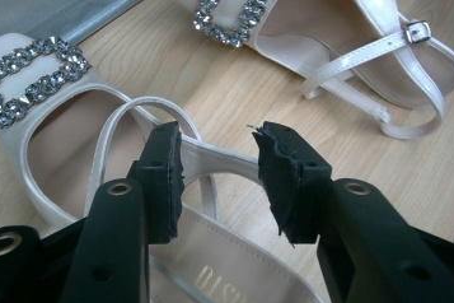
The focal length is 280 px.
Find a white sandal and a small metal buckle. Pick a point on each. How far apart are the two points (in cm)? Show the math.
White sandal: pixel (332, 38), depth ≈ 21.7 cm
Small metal buckle: pixel (416, 28), depth ≈ 17.9 cm
Gap in the image plane ≈ 3.8 cm
Depth gap = 21.7 − 17.9 = 3.8 cm
Total distance = √(gap in the image plane² + depth gap²) = √(3.8² + 3.8²) = 5.4 cm
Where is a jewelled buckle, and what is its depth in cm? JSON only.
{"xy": [6, 112], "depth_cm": 15.4}
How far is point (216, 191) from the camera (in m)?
0.18
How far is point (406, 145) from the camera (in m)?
0.23
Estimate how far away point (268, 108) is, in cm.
21.1
